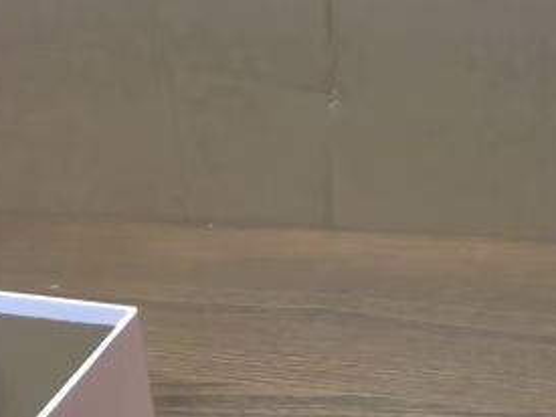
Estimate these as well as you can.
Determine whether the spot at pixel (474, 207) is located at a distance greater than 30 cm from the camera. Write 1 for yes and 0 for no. 1
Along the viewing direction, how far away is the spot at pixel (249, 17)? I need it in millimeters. 583 mm
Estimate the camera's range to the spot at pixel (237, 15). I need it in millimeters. 585 mm
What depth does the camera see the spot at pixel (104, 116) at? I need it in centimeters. 64.8 cm
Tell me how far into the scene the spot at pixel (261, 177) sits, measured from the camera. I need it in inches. 25.0 in
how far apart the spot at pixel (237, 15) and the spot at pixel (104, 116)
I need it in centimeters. 16.7 cm
